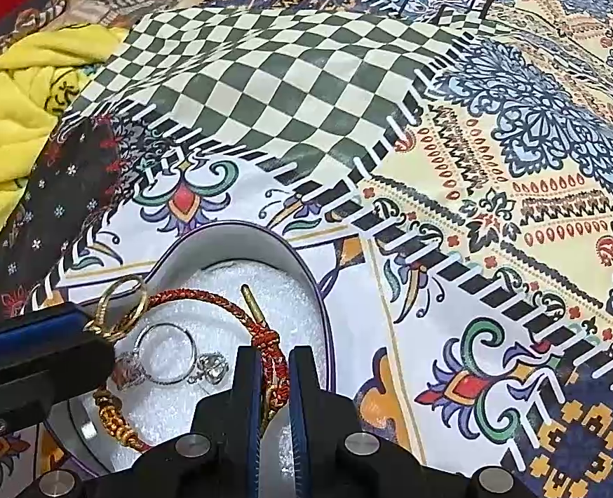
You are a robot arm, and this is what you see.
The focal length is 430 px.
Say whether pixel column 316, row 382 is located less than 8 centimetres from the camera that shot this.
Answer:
no
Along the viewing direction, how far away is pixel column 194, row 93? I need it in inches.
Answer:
roughly 8 inches
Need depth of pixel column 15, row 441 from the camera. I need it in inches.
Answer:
roughly 5 inches
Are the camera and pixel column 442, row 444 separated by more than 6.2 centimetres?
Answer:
yes
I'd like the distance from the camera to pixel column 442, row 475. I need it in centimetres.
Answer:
roughly 7 centimetres
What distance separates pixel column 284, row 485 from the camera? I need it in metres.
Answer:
roughly 0.11 metres
